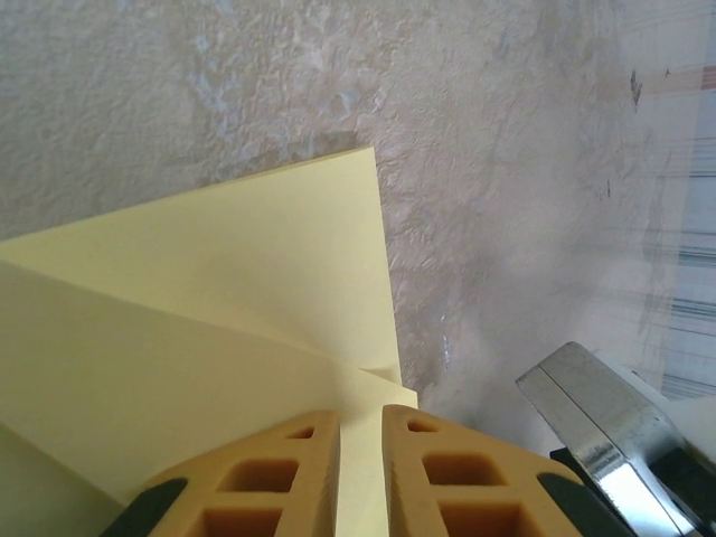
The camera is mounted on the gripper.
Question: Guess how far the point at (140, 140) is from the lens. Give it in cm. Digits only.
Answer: 6.2

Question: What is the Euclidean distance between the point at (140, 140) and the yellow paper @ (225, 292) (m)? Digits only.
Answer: 0.026

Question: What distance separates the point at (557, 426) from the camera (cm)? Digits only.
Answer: 11.4

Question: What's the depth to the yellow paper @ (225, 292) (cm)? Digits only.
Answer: 7.2

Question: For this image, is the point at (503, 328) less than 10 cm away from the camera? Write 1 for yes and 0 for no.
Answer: 0

